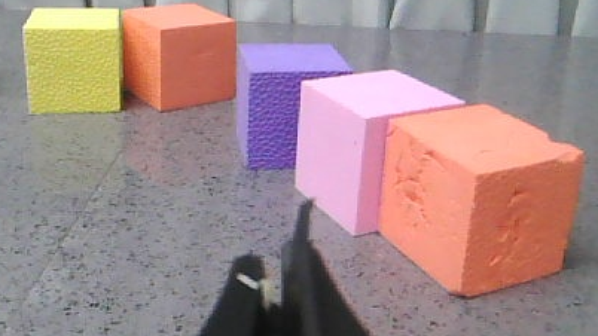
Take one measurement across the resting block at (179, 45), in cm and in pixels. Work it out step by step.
Physical size ≈ 7.9 cm
Edge pixels: (178, 4), (181, 107)
Size in pixels = √((181 - 178)² + (107 - 4)²) = 103 px
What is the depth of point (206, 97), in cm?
52.9
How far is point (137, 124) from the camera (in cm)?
48.9
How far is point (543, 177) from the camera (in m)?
0.305
